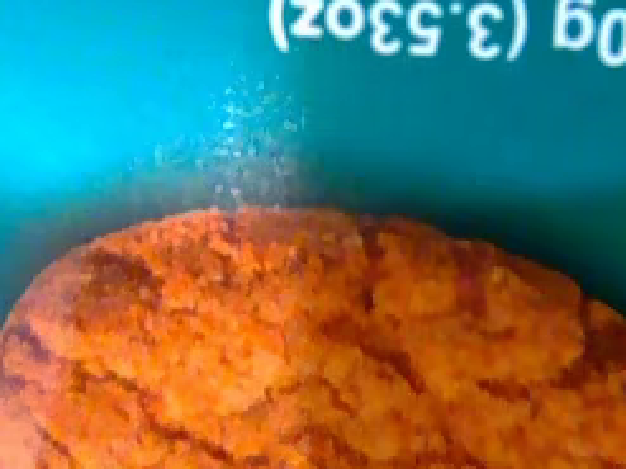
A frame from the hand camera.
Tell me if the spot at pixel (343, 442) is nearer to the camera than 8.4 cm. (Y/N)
Y
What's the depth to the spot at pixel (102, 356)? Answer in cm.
5.9 cm
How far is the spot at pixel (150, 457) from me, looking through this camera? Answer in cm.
6.0 cm
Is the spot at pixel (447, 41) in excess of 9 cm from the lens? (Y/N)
N
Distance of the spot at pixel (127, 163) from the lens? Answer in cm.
5.4 cm
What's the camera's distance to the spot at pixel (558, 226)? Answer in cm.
4.9 cm
